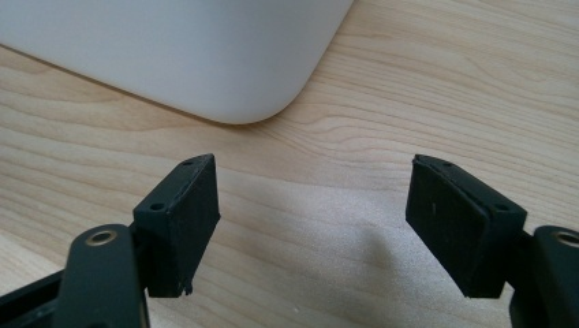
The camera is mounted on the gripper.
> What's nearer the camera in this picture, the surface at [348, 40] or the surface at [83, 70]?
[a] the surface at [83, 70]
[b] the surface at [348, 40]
[a]
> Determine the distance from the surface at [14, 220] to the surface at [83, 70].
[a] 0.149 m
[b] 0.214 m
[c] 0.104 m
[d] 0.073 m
[d]
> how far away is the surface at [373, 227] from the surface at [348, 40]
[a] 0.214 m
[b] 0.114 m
[b]
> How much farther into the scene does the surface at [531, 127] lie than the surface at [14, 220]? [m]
0.020 m
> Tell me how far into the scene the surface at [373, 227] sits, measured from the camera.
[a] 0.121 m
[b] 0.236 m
[a]
